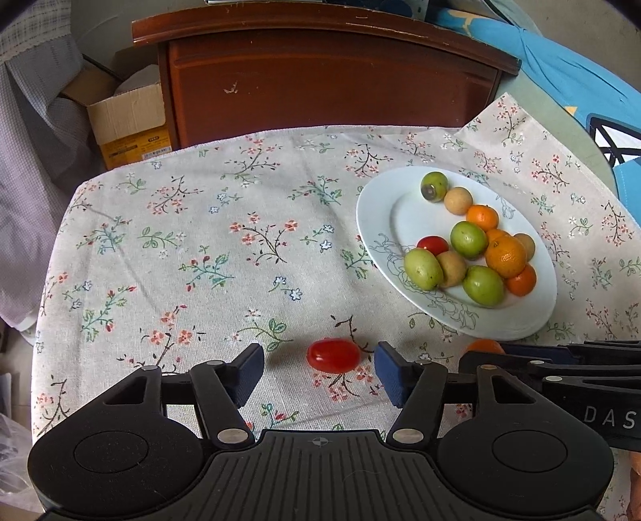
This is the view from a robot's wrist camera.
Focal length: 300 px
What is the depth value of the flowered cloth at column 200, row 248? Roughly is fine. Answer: approx. 0.22 m
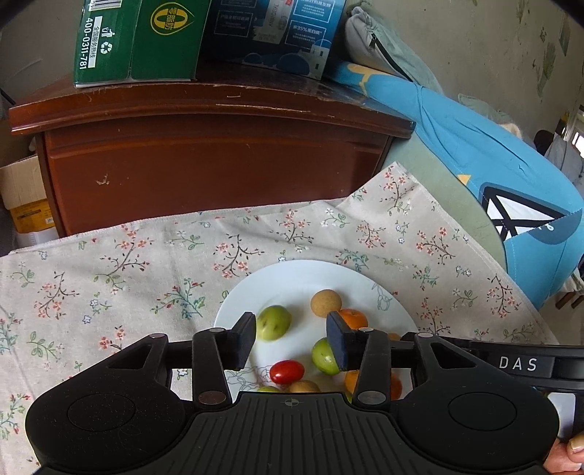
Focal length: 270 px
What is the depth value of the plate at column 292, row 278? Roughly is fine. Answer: approx. 0.28 m
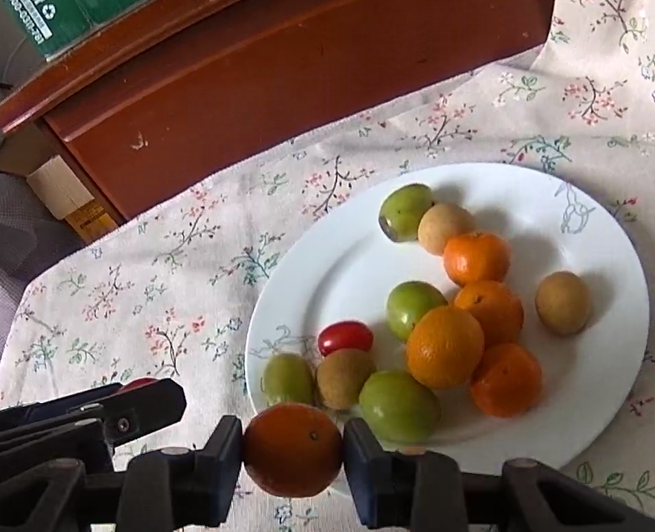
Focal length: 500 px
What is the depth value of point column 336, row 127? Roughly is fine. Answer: approx. 0.39 m
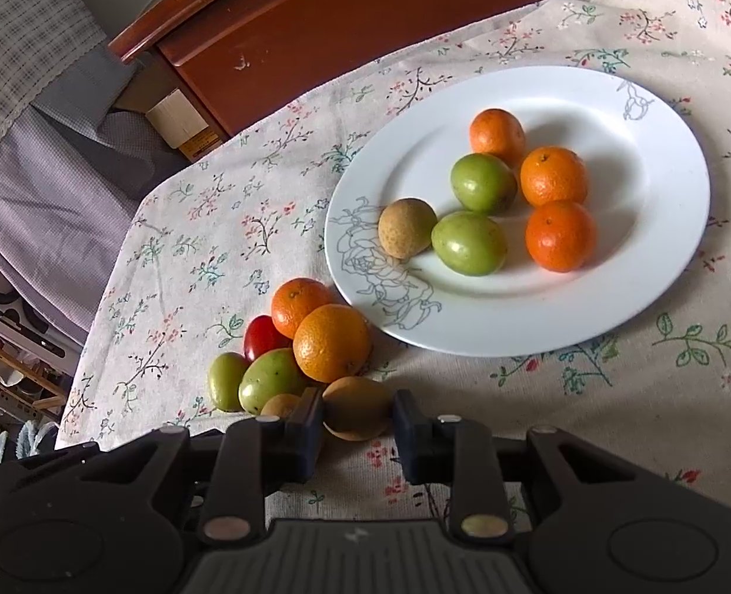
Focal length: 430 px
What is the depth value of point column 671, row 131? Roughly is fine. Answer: approx. 0.17 m
